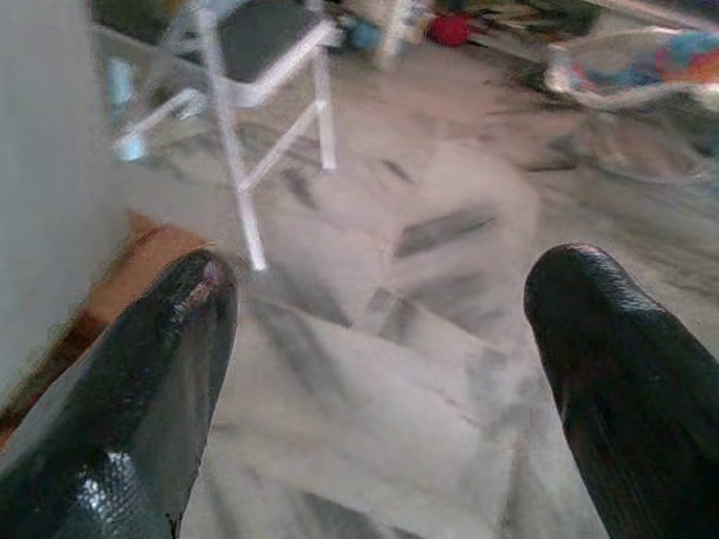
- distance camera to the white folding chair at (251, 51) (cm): 91.2
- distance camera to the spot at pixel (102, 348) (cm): 6.6
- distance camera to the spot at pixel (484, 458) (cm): 93.4
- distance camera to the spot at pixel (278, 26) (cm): 100.0
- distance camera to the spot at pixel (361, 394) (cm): 96.6
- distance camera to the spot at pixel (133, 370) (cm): 6.2
